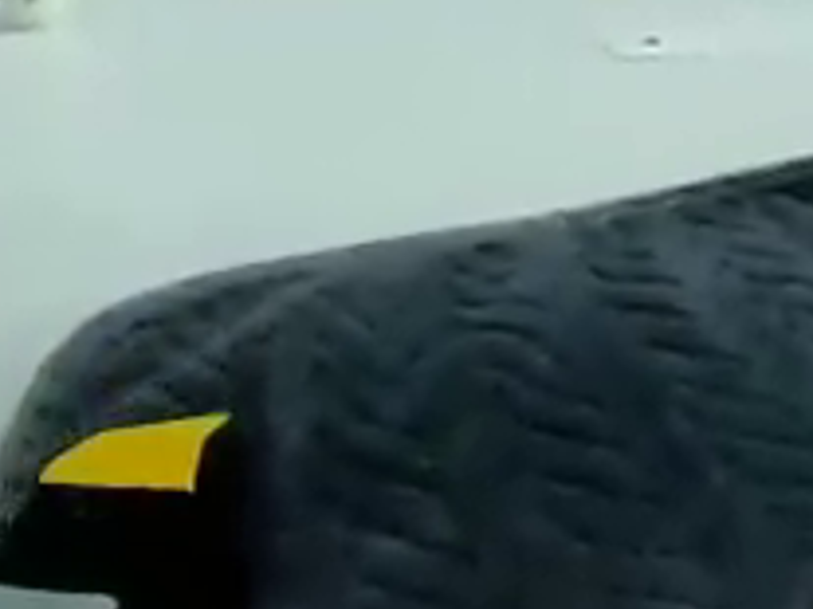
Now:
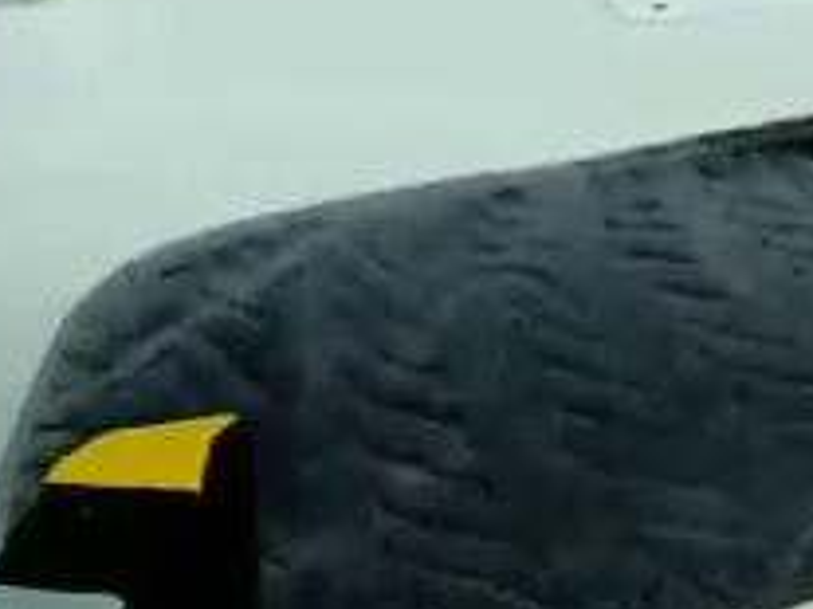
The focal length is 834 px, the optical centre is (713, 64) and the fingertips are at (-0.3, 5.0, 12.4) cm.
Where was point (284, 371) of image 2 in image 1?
[255, 430]
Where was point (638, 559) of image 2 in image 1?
out of view
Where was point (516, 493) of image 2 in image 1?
[498, 566]
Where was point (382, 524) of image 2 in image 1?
[359, 597]
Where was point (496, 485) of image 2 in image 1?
[477, 557]
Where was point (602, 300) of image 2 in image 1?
[588, 359]
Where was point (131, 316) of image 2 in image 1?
[103, 369]
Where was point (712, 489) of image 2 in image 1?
[699, 561]
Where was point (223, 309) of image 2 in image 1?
[196, 365]
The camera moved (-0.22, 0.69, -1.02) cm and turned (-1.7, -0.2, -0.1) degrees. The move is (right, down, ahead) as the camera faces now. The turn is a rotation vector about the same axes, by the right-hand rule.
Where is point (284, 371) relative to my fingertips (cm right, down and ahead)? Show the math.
Same point in image 1: (255, 430)
Lens distortion: too large to triangulate
Depth by eye ~ 18.4 cm
Right of the camera ~ -11.1 cm
Down from the camera ~ 7.9 cm
From the fingertips = (right, down, depth) - fingertips = (-11.1, 7.9, 18.4) - (-0.3, 5.0, 12.4) = (-10.8, 2.9, 6.0) cm
Between the fingers? no
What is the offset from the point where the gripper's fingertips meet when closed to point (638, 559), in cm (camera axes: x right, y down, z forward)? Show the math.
Same point in image 1: out of view, so can't triangulate
Depth by eye ~ 15.4 cm
Right of the camera ~ -1.6 cm
Down from the camera ~ 10.5 cm
From the fingertips = (right, down, depth) - fingertips = (-1.6, 10.5, 15.4) - (-0.3, 5.0, 12.4) = (-1.3, 5.5, 3.0) cm
Between the fingers? no
